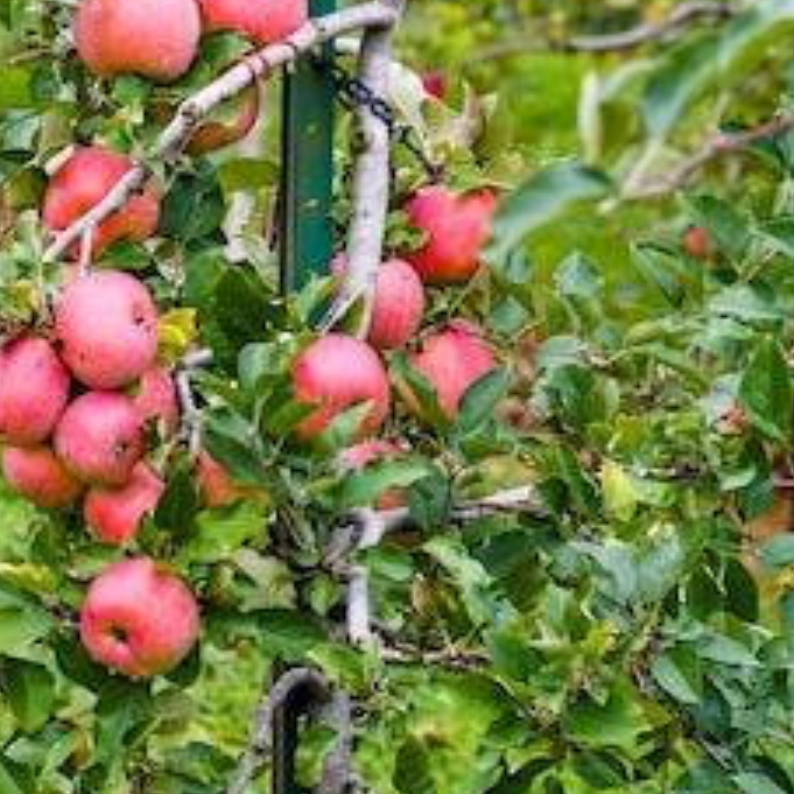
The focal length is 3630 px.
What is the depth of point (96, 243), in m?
2.242
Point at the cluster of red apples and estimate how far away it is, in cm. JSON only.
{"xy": [106, 313], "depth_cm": 210.5}
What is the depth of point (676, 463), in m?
2.389
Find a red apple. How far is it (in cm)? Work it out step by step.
Pixel: (138, 26)
Opposite edges: (75, 22), (197, 29)
Size in pixels = sqrt((197 - 75)^2 + (29 - 22)^2) = 122 px
Physical size ≈ 7.4 cm
Distance from the camera = focal length * physical size / size in pixels = 3630 * 7.4 / 122 = 220.2 cm
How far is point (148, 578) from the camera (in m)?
2.143
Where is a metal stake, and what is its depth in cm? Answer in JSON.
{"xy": [302, 264], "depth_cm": 244.3}
